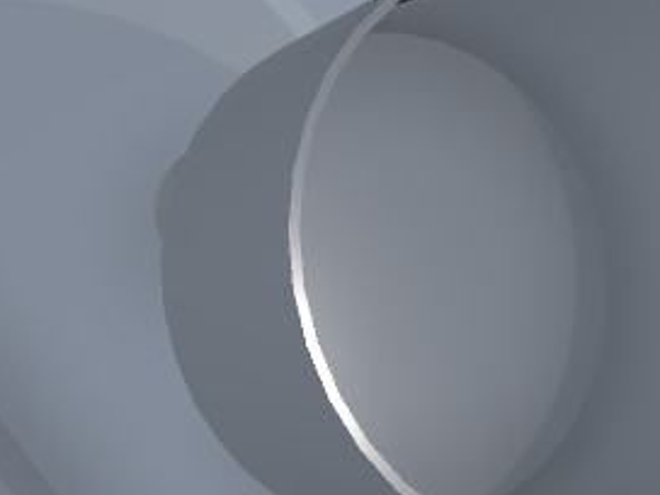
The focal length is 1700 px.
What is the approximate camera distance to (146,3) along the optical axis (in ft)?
2.298

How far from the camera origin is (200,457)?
2.165 ft

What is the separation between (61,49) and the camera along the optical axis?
69.7cm

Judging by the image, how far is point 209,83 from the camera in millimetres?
692

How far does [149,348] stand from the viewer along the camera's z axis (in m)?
0.669

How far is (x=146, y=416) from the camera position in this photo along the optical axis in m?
0.664

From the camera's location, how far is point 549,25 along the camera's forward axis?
53.3 cm

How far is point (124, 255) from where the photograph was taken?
0.678 metres

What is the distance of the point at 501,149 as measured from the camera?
57.2 centimetres
